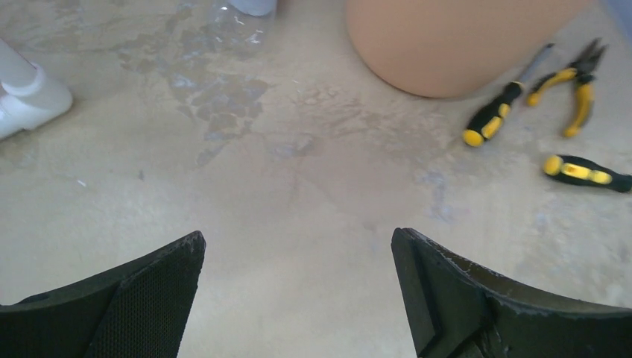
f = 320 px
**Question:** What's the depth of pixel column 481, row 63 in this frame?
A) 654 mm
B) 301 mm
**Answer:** B) 301 mm

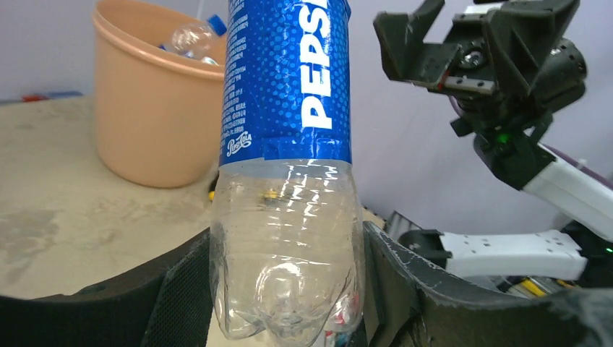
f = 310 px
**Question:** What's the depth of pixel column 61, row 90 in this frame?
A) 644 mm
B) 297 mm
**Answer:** A) 644 mm

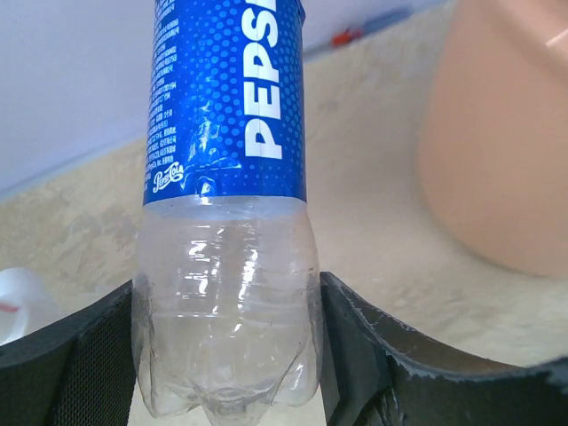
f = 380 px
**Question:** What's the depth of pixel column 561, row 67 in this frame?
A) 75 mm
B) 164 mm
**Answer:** B) 164 mm

